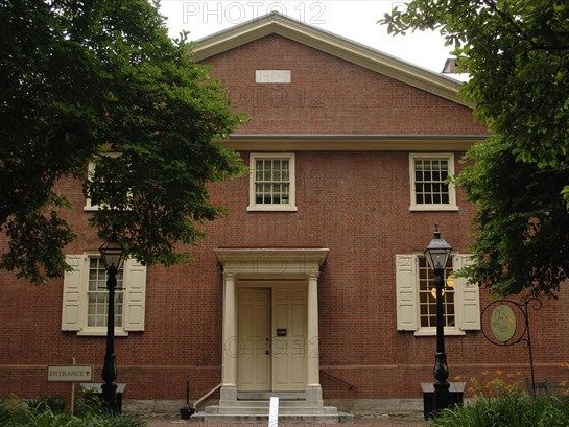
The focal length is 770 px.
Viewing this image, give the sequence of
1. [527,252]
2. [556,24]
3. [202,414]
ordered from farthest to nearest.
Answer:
[202,414] → [527,252] → [556,24]

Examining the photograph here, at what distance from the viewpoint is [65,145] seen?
13675 mm

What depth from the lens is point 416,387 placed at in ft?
65.8

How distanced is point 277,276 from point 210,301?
1910mm

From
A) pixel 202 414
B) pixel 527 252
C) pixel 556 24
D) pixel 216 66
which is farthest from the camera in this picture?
pixel 216 66

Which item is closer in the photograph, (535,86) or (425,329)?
(535,86)

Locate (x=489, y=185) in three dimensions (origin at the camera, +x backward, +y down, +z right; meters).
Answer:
(-14.24, -0.52, 3.77)

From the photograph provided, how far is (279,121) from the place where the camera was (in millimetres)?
21453

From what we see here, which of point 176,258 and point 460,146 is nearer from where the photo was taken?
point 176,258

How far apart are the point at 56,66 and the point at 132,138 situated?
2.15 meters

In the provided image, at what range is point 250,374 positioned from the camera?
66.8 ft

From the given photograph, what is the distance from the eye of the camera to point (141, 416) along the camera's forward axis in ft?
64.3

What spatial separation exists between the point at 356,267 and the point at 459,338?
3.29 m

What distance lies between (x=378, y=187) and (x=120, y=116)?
9.28 m

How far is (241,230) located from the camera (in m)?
20.8

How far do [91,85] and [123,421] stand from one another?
5.54 metres

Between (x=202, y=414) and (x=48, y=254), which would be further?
(x=202, y=414)

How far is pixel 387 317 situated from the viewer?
20.4m

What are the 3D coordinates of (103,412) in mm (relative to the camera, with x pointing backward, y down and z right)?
(-12197, 3147, -2850)

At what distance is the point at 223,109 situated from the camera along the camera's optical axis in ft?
49.0

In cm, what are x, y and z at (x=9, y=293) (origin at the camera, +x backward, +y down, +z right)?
(-2046, 213, -727)

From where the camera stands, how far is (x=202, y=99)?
14.8 meters

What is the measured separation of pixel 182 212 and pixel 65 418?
5.42 m
